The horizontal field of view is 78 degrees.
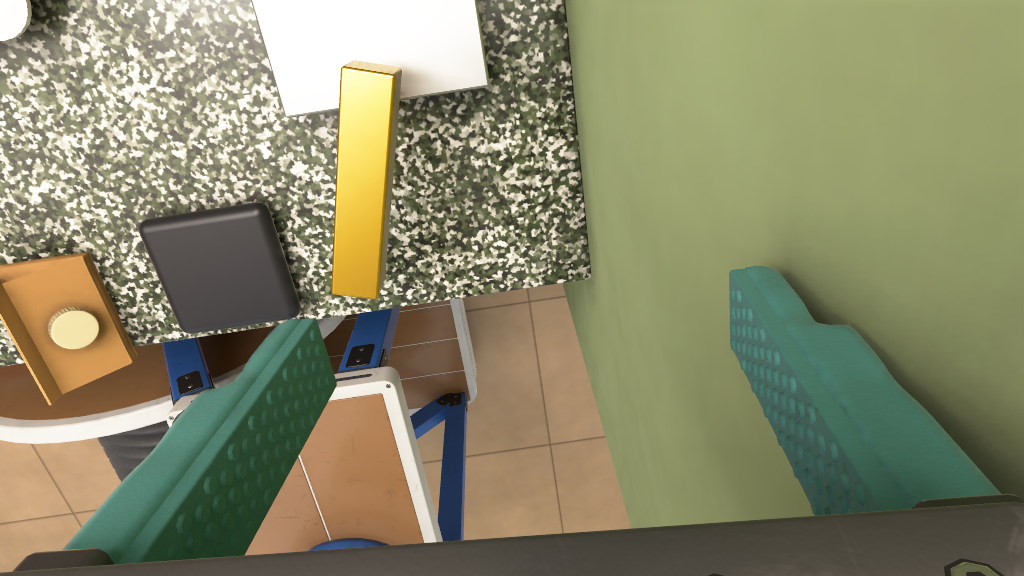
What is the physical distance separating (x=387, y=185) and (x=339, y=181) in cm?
2.8

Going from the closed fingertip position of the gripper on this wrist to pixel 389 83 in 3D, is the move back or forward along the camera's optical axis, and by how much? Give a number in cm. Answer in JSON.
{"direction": "forward", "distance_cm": 19.6}

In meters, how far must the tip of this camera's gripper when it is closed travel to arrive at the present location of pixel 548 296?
1.40

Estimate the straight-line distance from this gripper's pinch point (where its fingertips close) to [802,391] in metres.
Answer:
0.07

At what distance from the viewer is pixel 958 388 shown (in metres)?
0.09

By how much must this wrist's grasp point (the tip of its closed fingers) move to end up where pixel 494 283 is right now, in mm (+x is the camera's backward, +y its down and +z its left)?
(-373, -14, 17)

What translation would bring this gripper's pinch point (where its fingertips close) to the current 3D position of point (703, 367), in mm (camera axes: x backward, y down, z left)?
(-67, 17, -64)

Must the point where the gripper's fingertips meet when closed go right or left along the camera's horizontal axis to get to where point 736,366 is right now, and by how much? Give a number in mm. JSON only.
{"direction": "right", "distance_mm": 63}

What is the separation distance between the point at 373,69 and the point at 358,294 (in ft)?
0.45

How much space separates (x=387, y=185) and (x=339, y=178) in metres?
0.03

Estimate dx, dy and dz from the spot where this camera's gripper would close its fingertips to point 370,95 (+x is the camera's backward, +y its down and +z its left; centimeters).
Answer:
(-19.8, -11.7, 8.0)

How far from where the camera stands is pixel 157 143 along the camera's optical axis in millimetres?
463

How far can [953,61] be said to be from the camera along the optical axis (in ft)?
0.26

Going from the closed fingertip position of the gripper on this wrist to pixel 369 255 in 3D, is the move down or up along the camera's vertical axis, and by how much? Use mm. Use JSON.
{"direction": "up", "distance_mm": 30}

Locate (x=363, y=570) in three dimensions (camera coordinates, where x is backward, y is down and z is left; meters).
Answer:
(-0.063, 0.028, 0.015)

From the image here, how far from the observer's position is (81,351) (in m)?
0.50

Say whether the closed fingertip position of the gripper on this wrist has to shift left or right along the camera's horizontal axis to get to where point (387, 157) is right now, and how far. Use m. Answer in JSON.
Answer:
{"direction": "left", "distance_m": 0.074}

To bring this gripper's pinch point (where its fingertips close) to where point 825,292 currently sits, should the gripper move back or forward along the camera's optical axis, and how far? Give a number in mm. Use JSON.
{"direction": "back", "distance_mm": 30}

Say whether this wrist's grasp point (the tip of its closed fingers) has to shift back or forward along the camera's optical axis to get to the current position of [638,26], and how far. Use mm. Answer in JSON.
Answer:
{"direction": "forward", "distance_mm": 88}

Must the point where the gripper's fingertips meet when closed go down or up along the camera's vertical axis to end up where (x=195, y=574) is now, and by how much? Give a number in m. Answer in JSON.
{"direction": "down", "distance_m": 0.020}
